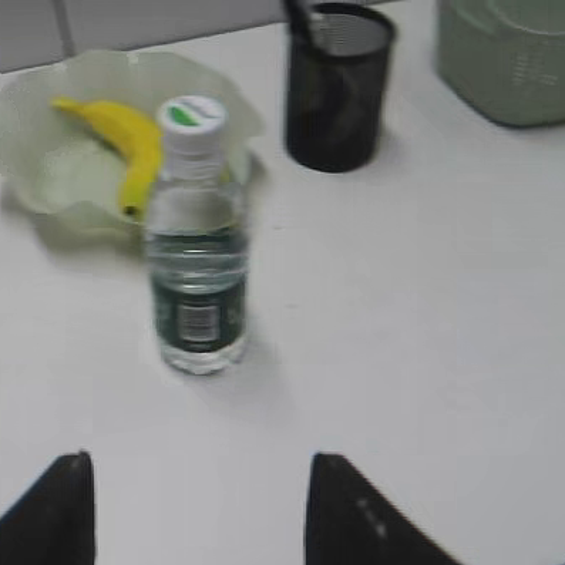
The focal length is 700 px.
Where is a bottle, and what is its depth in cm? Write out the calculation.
Pixel: (194, 214)
Edges: (145, 234), (245, 234)
Span in pixels = 245 - 145 = 100 px
Physical span ≈ 5.1 cm
Distance = focal length * physical span / span in pixels = 700 * 5.1 / 100 = 35.7 cm
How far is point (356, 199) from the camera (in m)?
0.539
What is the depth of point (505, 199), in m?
0.534
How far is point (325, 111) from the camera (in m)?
0.532
